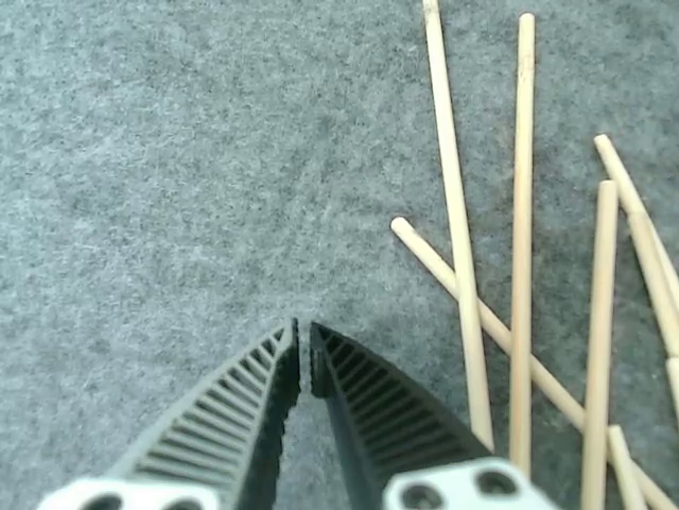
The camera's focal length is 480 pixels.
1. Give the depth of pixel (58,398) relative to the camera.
The distance from the camera to pixel (58,398) is 14.2 cm.
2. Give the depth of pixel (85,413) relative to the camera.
The distance from the camera to pixel (85,413) is 14.1 cm.
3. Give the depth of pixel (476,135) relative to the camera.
The distance from the camera to pixel (476,135) is 16.6 cm.
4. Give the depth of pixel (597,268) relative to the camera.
The distance from the camera to pixel (597,268) is 15.3 cm.
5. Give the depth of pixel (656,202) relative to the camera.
The distance from the camera to pixel (656,202) is 16.1 cm.
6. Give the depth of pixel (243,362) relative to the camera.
The distance from the camera to pixel (243,362) is 11.0 cm.
